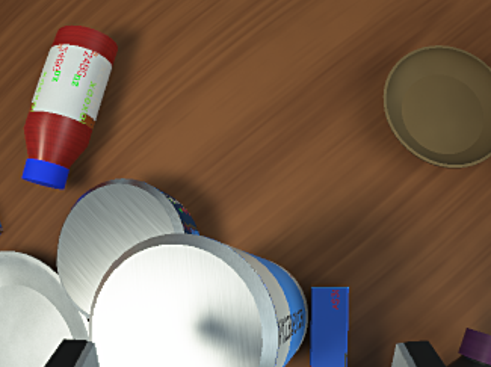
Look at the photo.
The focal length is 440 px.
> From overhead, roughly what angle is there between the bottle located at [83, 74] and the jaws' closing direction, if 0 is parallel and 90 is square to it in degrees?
78
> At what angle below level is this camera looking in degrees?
71
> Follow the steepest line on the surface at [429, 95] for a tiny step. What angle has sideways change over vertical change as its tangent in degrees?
90
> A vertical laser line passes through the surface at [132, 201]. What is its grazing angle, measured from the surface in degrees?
90
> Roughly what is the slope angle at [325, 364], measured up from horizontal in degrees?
0
